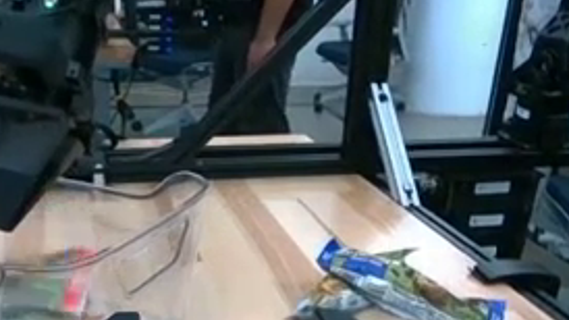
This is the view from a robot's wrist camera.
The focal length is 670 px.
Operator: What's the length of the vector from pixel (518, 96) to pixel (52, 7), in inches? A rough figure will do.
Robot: 28 inches
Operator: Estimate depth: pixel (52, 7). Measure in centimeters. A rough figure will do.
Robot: 38 centimeters
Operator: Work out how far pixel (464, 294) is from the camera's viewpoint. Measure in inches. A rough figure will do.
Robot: 21 inches
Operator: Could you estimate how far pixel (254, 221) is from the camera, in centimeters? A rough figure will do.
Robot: 66 centimeters
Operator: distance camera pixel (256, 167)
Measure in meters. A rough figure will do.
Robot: 0.80 meters
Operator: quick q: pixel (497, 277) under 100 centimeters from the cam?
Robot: Yep
